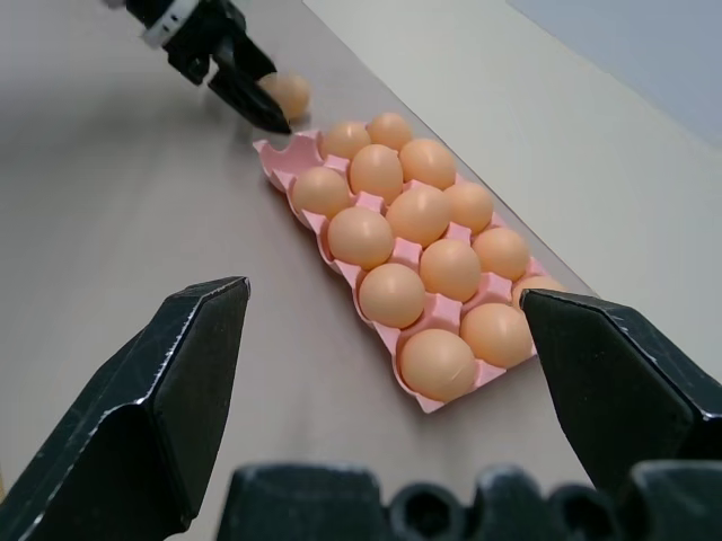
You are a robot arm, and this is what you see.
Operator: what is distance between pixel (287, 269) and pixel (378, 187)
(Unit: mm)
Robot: 85 mm
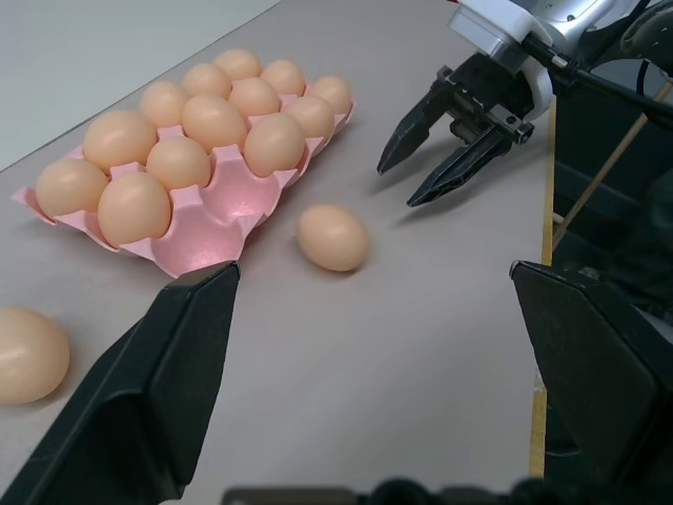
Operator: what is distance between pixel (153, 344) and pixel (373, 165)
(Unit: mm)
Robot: 292 mm
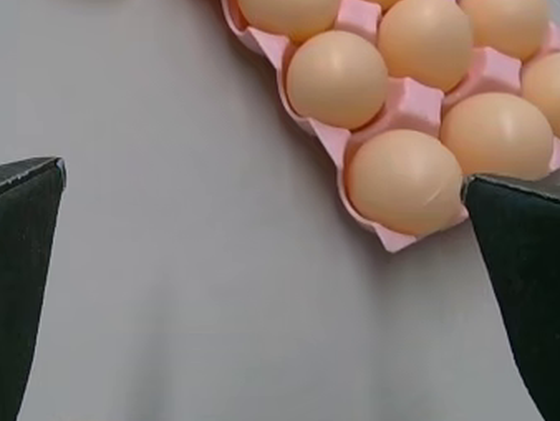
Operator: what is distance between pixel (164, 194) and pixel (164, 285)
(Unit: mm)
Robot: 36 mm
